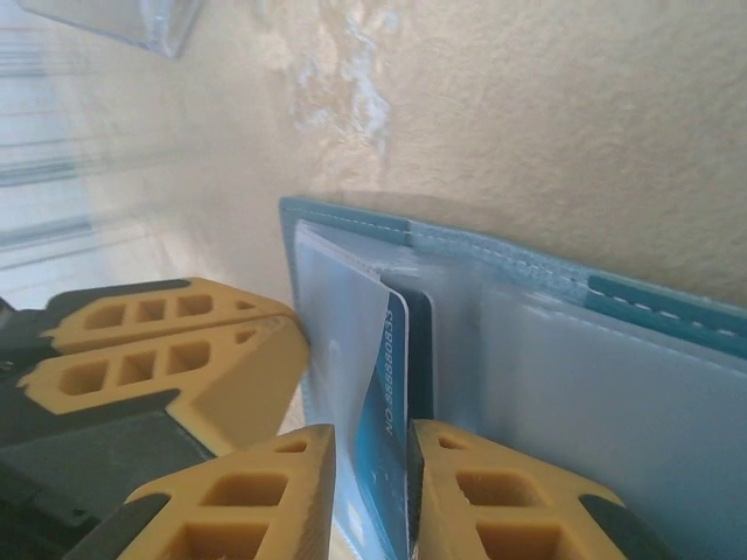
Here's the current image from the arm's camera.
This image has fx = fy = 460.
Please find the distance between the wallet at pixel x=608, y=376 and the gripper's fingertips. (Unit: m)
Around 0.05m, I'd say.
